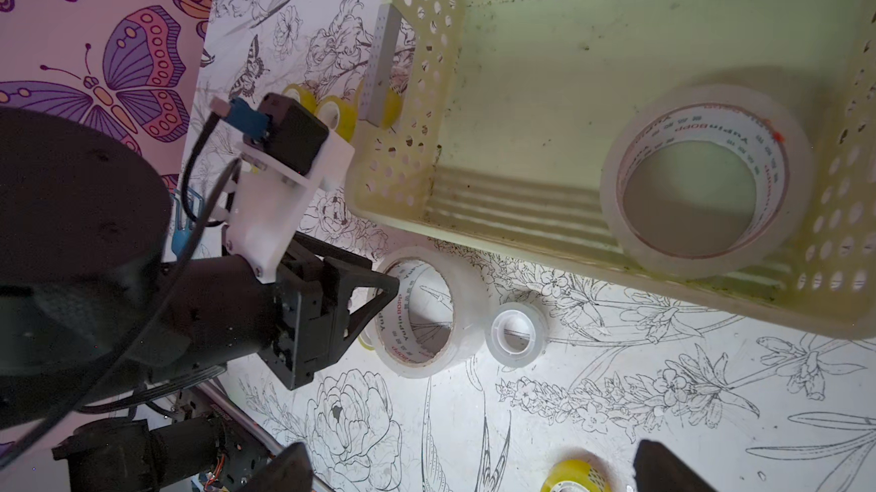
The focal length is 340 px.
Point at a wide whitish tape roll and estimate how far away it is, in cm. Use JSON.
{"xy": [729, 116], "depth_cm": 18.9}
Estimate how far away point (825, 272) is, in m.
0.163
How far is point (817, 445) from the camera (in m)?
0.193
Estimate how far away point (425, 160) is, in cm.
30.9
